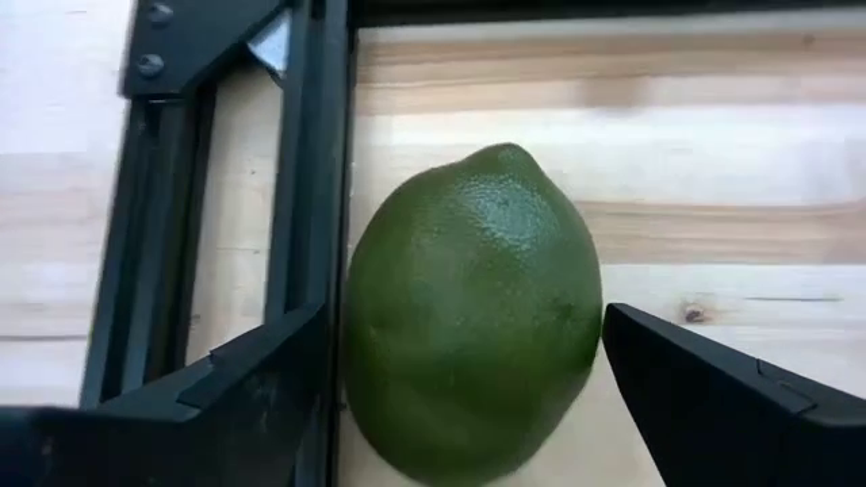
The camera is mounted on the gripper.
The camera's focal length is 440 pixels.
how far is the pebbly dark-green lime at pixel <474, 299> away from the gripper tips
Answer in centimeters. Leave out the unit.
1.5
